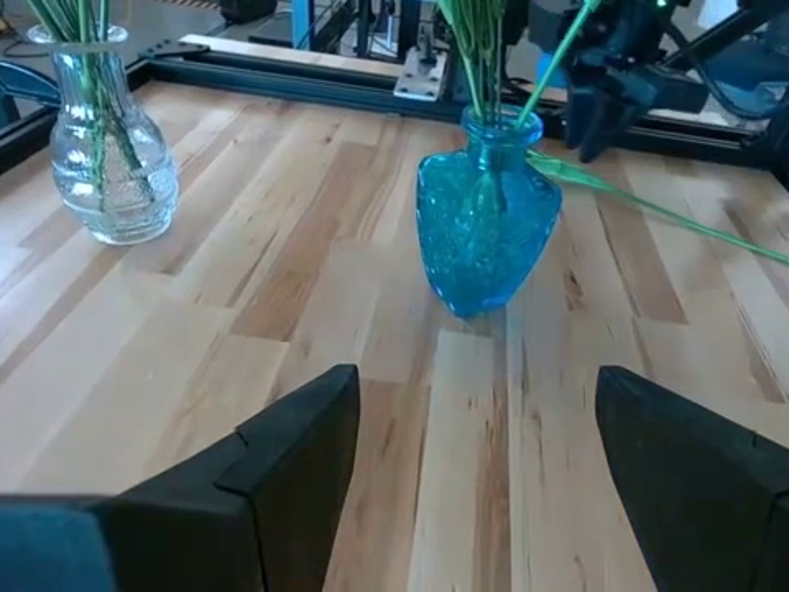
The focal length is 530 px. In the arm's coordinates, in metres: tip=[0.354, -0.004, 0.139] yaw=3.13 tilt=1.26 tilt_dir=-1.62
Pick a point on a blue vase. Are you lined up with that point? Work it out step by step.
Blue vase: pixel (489, 199)
Spot straight below the gripper: below the picture
Gap right in the picture ≈ 0.026 m
Gap up in the picture ≈ 0.198 m
Picture right, in the arm's axes = (cos(yaw), sin(yaw)) = (cos(3.13), sin(3.13)) = (-1.000, 0.012)
Picture up, in the arm's axes = (-sin(yaw), cos(yaw)) = (-0.012, -1.000)
Move = gap right × picture right + gap up × picture up = 0.026 × (-1.000, 0.012) + 0.198 × (-0.012, -1.000) = (-0.028, -0.198) m
New position = tip + move = (0.354, -0.004) + (-0.028, -0.198) = (0.326, -0.202) m
Length of the move = √((-0.028)² + (-0.198)²) = 0.200 m
Lined up (within 0.02 m)? 0.200 ≥ 0.02, so no
